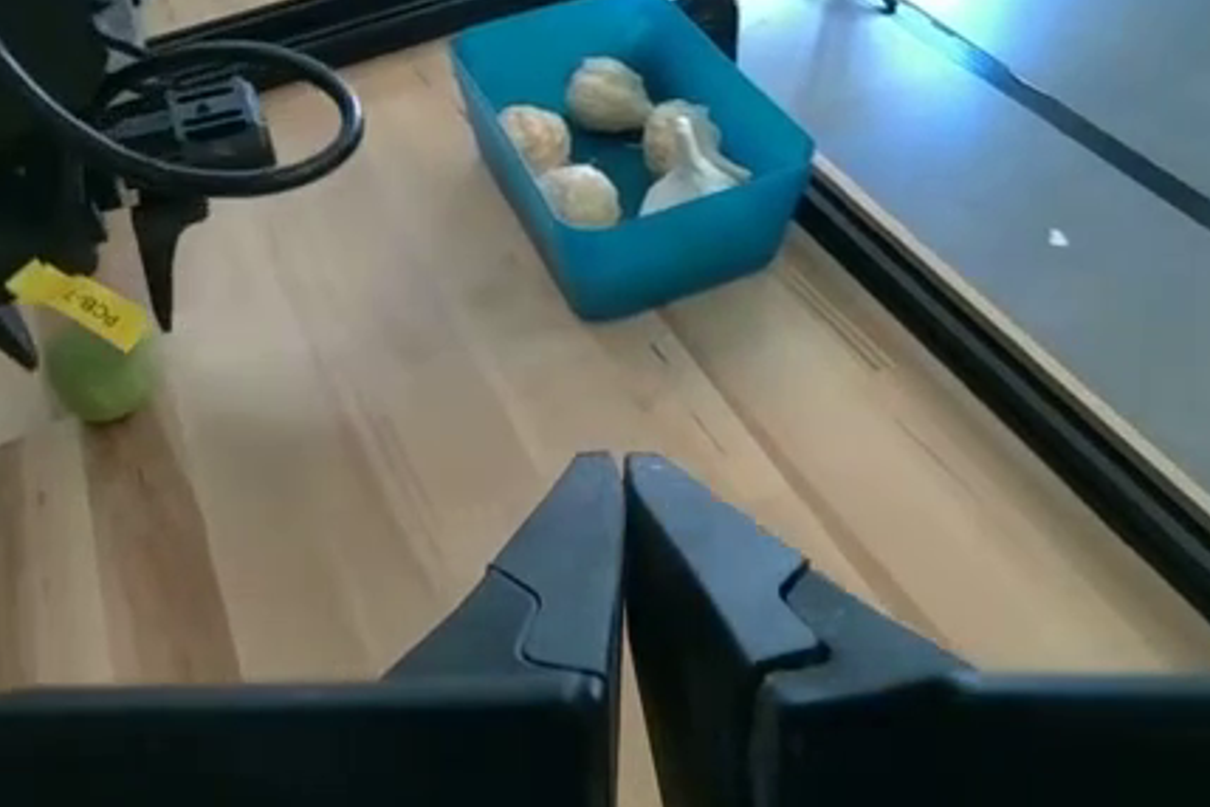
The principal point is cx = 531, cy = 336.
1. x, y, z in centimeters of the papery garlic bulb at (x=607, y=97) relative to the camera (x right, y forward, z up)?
3.4, 50.9, 13.2
